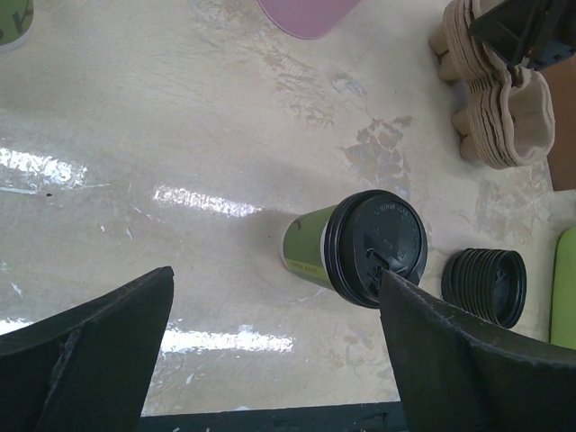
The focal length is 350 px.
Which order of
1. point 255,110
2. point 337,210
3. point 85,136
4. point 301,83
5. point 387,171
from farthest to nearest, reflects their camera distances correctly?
1. point 387,171
2. point 301,83
3. point 255,110
4. point 85,136
5. point 337,210

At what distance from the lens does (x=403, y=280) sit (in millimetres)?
125

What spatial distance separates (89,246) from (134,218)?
0.127 ft

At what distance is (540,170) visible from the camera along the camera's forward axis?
0.56 meters

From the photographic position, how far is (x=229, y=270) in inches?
12.53

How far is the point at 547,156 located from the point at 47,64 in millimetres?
681

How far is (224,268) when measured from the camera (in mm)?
316

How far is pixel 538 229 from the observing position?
551mm

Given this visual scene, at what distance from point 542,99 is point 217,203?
0.42 metres

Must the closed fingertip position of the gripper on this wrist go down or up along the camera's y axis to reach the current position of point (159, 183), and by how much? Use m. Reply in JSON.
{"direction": "up", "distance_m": 0.054}

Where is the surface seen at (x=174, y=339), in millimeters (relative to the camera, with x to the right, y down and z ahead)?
(-101, 102, 293)

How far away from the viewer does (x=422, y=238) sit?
27.3cm

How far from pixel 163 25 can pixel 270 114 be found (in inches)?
4.71

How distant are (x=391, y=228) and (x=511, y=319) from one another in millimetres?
278

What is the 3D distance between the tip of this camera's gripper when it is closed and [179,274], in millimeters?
176

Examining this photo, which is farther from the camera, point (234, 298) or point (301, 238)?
point (234, 298)

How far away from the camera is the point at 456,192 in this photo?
0.47 meters

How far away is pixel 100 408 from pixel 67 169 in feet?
0.75

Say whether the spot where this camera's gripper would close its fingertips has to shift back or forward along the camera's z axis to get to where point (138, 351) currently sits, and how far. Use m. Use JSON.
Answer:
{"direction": "back", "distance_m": 0.036}

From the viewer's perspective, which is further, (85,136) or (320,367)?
(320,367)

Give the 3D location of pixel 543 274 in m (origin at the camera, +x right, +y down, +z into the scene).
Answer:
(0.395, 0.089, 0.549)

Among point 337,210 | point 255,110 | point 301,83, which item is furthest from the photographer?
point 301,83

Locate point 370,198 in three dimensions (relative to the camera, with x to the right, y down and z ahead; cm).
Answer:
(5.5, -1.5, 25.1)

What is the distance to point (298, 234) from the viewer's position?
11.89 inches

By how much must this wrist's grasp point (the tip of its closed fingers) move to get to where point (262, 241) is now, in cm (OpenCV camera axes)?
(-2.2, -0.3, 18.6)

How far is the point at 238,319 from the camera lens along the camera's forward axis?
0.32m

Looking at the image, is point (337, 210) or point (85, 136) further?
point (85, 136)
